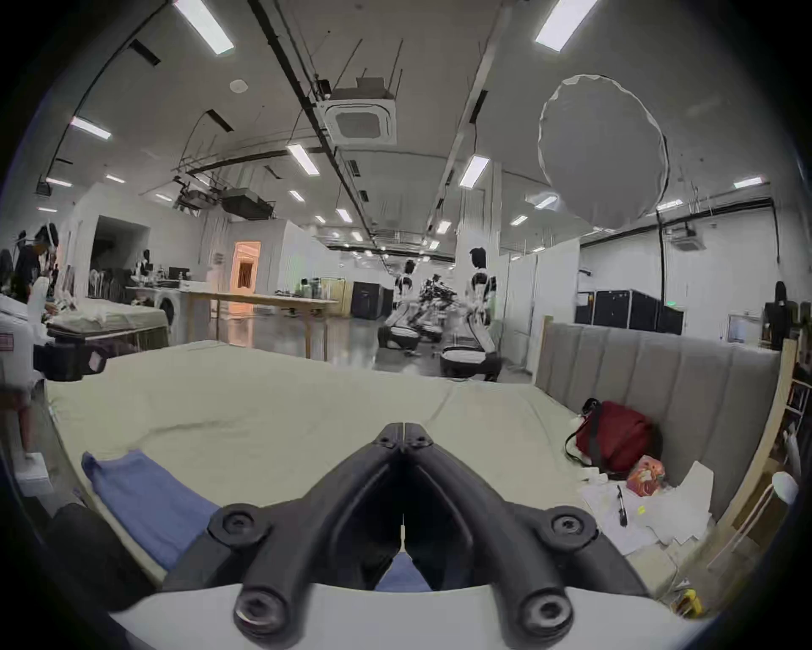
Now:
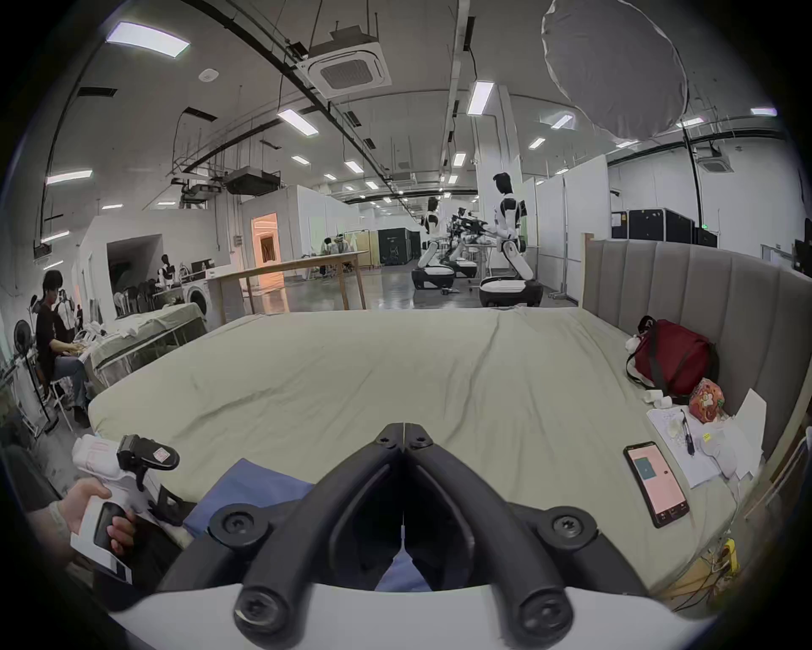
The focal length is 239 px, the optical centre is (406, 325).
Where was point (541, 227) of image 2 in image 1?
[510, 302]
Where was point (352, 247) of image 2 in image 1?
[326, 294]
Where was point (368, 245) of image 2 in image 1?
[342, 295]
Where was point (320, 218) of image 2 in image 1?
[302, 257]
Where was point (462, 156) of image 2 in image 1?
[446, 224]
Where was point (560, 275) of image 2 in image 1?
[522, 350]
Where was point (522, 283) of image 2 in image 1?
[482, 355]
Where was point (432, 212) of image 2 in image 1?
[407, 274]
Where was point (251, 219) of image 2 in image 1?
[236, 241]
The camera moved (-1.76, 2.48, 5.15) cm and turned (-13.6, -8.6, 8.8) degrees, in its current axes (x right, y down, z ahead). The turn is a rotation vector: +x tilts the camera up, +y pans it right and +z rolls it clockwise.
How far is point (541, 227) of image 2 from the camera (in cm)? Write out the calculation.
Match in image 1: (510, 302)
Lens distortion: too large to triangulate
Depth ≈ 339.4 cm
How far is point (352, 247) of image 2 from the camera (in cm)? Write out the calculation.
Match in image 1: (326, 294)
Lens distortion: small
Corrected for the turn = (326, 294) rotated by (13.6, 8.6, -8.8) degrees = (353, 246)
Shift in x = 353 - 352 = 1 px, too small to triangulate
Depth ≈ 775.4 cm
